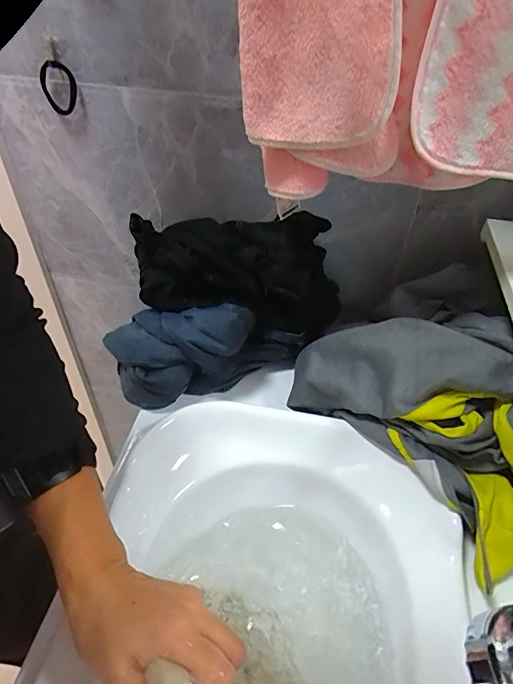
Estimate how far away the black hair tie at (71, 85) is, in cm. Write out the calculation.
Endpoints: (46, 60), (71, 113)
Real size: about 7.1 cm
Size in pixels = sqrt((71 - 46)^2 + (113 - 60)^2) = 59 px
Focal length: about 440 px
Distance = focal length * real size / size in pixels = 440 * 7.1 / 59 = 52.9 cm
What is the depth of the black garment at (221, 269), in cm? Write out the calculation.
Endpoints: (139, 290), (339, 289)
Real size: about 25.2 cm
Size in pixels = sqrt((339 - 139)^2 + (290 - 289)^2) = 200 px
Distance = focal length * real size / size in pixels = 440 * 25.2 / 200 = 55.4 cm
